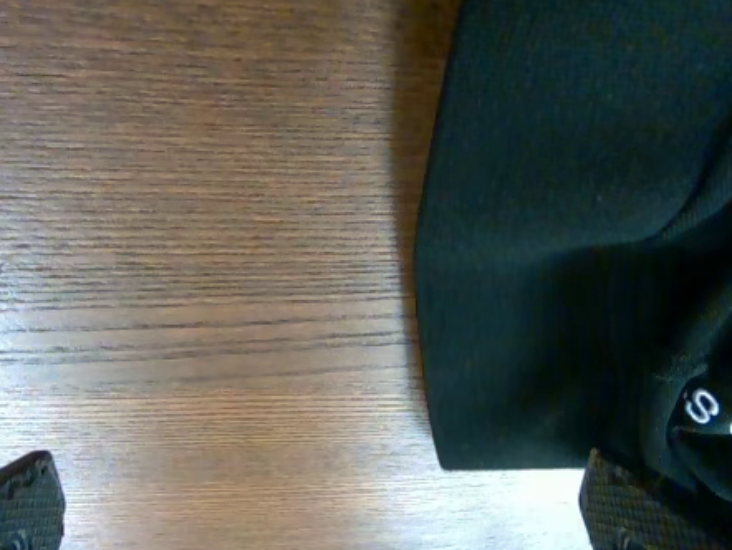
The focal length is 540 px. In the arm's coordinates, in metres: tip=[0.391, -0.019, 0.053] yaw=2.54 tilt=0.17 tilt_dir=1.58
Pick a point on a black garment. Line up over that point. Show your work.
Black garment: pixel (640, 201)
Going straight down, the gripper lands at: (300, 282)
Gap right in the image ~ 0.078 m
Gap up in the image ~ 0.029 m
Image right, in the arm's axes = (cos(yaw), sin(yaw)) = (cos(2.54), sin(2.54)) = (-0.824, 0.566)
Image up, in the arm's axes = (-sin(yaw), cos(yaw)) = (-0.566, -0.824)
Move = gap right * image right + gap up * image up = 0.078 * (-0.824, 0.566) + 0.029 * (-0.566, -0.824) = (-0.081, 0.020) m
Goal = tip + move = (0.391, -0.019) + (-0.081, 0.020) = (0.310, 0.001) m
Distance to move = sqrt((-0.081)**2 + 0.020**2) = 0.083 m
Lined up already (within 0.02 m)? 0.083 >= 0.02, so no
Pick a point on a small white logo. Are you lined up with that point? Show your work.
Small white logo: pixel (701, 405)
Going straight down, the gripper lands at: (300, 282)
Gap right in the image ~ 0.101 m
Gap up in the image ~ -0.019 m
Image right, in the arm's axes = (cos(yaw), sin(yaw)) = (cos(2.54), sin(2.54)) = (-0.824, 0.566)
Image up, in the arm's axes = (-sin(yaw), cos(yaw)) = (-0.566, -0.824)
Move = gap right * image right + gap up * image up = 0.101 * (-0.824, 0.566) + (-0.019) * (-0.566, -0.824) = (-0.072, 0.073) m
Goal = tip + move = (0.391, -0.019) + (-0.072, 0.073) = (0.319, 0.054) m
Distance to move = sqrt((-0.072)**2 + 0.073**2) = 0.103 m
Lined up (within 0.02 m)? 0.103 >= 0.02, so no
